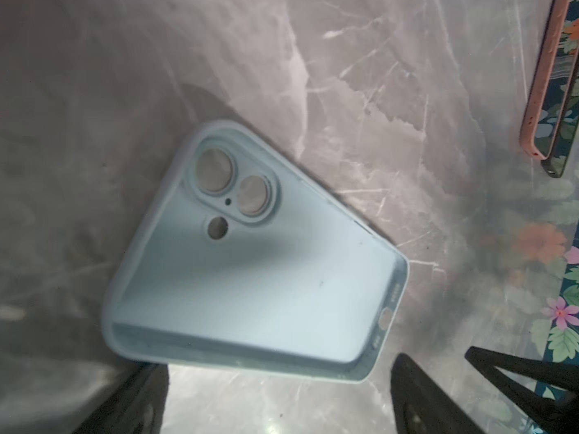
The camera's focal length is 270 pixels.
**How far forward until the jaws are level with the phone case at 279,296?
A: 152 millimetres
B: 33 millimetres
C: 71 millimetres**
B

